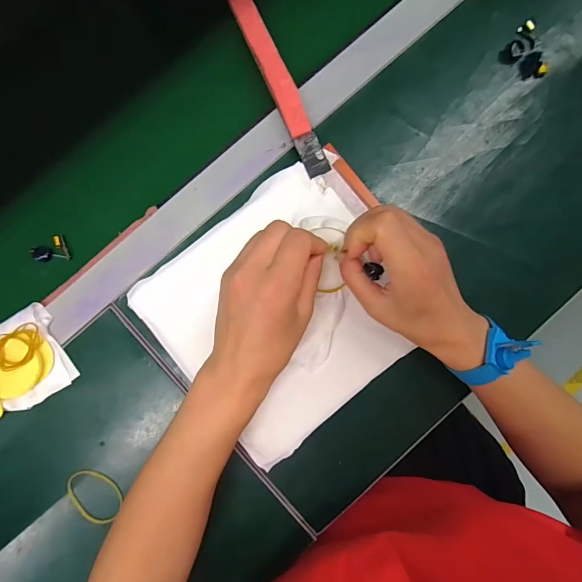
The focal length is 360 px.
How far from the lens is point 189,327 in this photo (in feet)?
1.13

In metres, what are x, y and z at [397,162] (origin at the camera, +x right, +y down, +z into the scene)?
(0.106, -0.128, 0.357)

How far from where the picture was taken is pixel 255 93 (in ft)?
1.32

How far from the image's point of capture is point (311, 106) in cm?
35.9

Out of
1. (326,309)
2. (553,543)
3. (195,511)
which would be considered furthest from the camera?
(326,309)

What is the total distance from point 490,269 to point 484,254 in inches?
0.65

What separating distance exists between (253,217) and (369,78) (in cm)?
18.7

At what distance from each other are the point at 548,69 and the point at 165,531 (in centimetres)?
53.3

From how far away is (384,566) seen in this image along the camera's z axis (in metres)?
0.24

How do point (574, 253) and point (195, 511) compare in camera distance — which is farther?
point (574, 253)

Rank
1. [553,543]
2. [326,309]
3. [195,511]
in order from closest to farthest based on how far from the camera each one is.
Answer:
[553,543] → [195,511] → [326,309]

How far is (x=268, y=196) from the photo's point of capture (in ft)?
1.13

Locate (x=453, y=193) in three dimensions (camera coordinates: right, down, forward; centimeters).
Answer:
(16.2, -9.7, 35.6)

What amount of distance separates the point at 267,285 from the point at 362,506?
0.25 meters

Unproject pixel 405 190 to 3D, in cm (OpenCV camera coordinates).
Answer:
(11.4, -10.0, 35.5)

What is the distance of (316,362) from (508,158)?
0.28 m

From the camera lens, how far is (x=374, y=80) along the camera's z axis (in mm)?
362

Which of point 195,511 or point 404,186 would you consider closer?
point 195,511

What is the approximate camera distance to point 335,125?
1.172 ft

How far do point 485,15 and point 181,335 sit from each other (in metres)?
0.44

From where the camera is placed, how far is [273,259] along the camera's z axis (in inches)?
9.69

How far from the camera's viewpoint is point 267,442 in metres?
0.34
